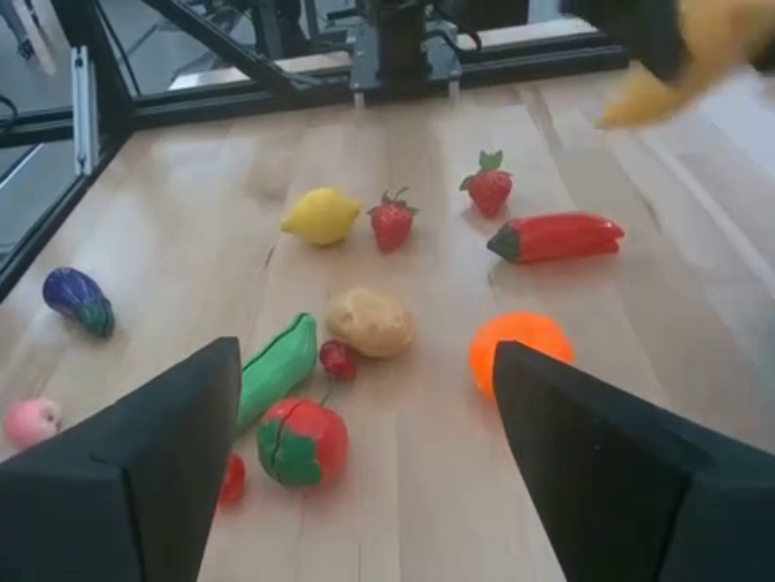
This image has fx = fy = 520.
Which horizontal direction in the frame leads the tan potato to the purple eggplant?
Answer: Left
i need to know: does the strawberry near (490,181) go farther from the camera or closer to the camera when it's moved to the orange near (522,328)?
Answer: Closer
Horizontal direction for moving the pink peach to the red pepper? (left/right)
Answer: Right
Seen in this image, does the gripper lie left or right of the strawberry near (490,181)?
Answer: Left
